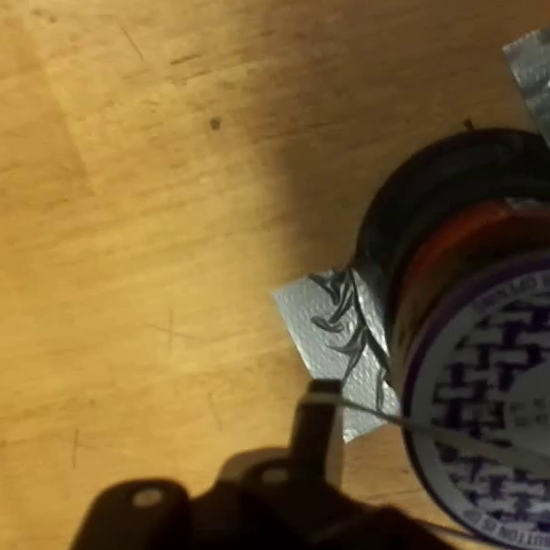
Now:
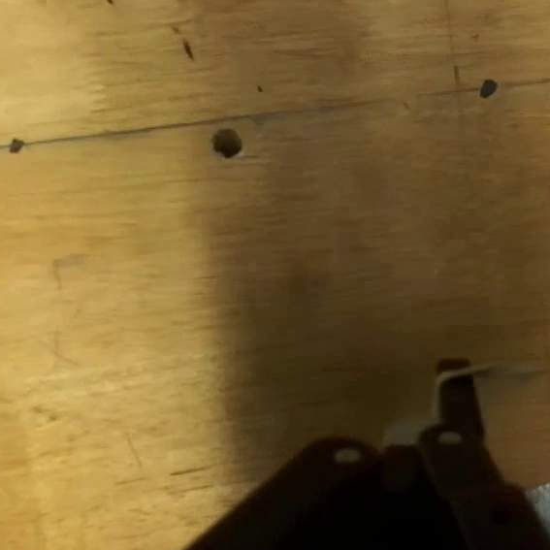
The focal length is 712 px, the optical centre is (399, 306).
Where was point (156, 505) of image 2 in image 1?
[163, 95]
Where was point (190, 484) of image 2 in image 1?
[190, 71]
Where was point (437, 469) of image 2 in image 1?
on the gripper
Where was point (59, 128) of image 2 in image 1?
out of view
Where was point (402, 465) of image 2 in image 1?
on the gripper
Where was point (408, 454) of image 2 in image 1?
on the gripper
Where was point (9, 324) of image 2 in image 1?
out of view
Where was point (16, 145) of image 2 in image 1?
out of view
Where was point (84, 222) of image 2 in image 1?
out of view
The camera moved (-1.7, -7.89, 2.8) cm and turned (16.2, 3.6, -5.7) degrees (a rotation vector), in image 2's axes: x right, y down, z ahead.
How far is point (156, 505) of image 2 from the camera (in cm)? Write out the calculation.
In image 1: (163, 95)
Lens distortion: small
Without the rotation = (163, 95) rotated by (-16.2, -3.6, 5.7) degrees = (136, 276)
Disparity in y = 276 − 505 = -229 px
Pixels from centre = 276 − 306 = -30 px
Depth = (focal length × move down − pixels from centre × move ahead) ÷ disparity = (712 × (-7.89) − (-30) × 2.8) ÷ (-229) = (-5617.68 − (-84)) ÷ (-229) = -5533.68 ÷ (-229) = 24.2 cm
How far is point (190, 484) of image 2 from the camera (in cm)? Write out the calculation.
In image 1: (190, 71)
Lens distortion: small
Without the rotation = (190, 71) rotated by (-16.2, -3.6, 5.7) degrees = (167, 257)
Disparity in y = 257 − 484 = -227 px
Pixels from centre = 257 − 306 = -49 px
Depth = (focal length × move down − pixels from centre × move ahead) ÷ disparity = (712 × (-7.89) − (-49) × 2.8) ÷ (-227) = (-5617.68 − (-137.2)) ÷ (-227) = -5480.48 ÷ (-227) = 24.1 cm
